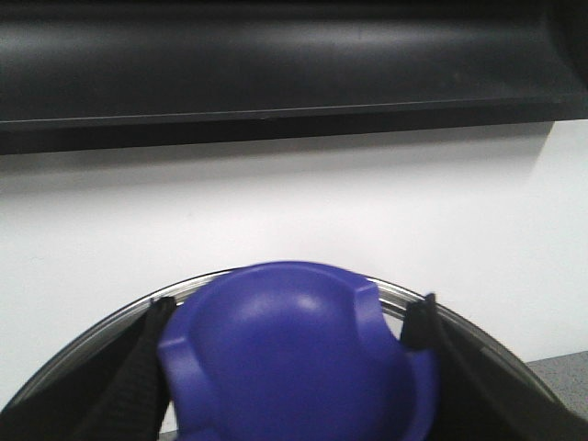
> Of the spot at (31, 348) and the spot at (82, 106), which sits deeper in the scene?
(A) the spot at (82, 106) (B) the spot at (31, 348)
B
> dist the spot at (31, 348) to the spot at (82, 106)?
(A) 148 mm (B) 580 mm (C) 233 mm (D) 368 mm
C
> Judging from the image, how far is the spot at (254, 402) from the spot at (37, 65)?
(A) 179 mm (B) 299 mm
B
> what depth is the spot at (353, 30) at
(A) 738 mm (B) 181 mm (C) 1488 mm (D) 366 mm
D
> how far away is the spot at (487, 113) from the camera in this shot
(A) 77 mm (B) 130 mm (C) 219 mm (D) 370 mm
D
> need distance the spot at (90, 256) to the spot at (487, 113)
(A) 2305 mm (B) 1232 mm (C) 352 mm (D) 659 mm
C
